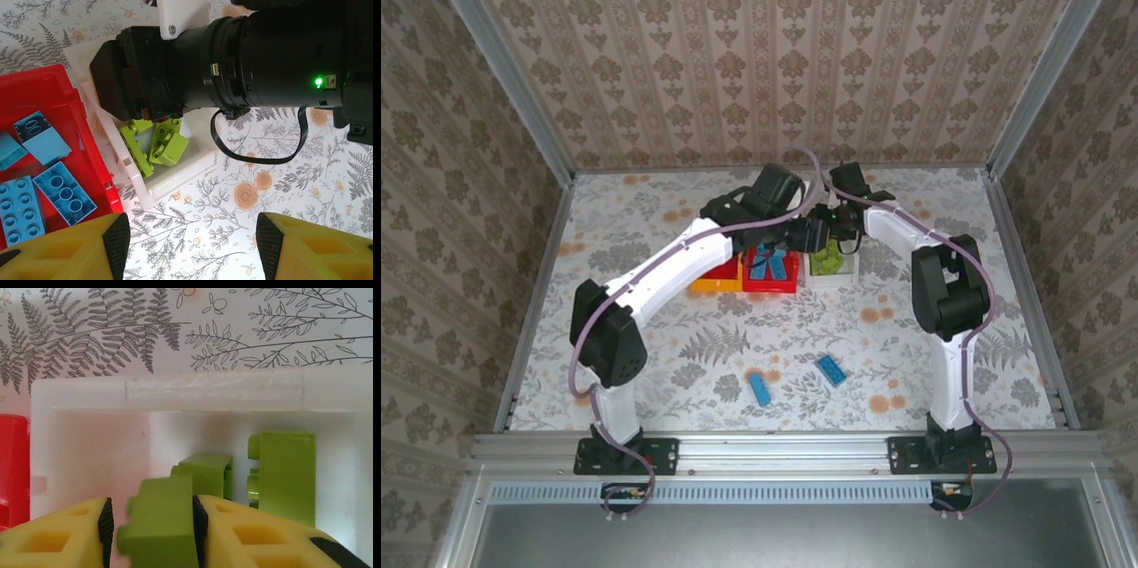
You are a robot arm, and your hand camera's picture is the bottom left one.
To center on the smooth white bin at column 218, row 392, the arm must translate right.
